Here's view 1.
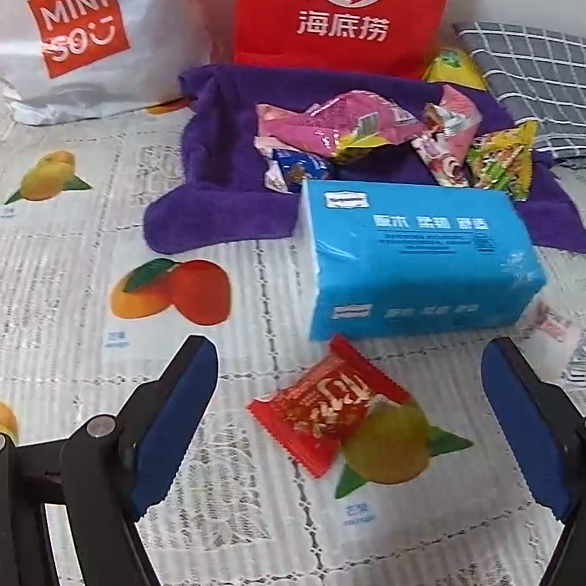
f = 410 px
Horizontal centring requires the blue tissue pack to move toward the left.
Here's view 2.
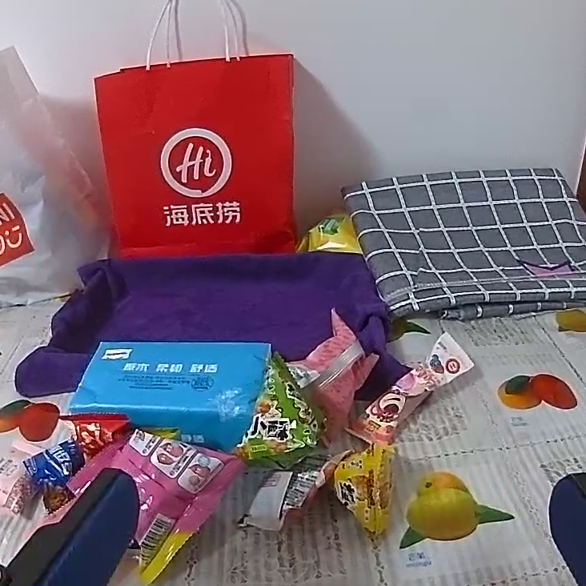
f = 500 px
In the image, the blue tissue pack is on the left.
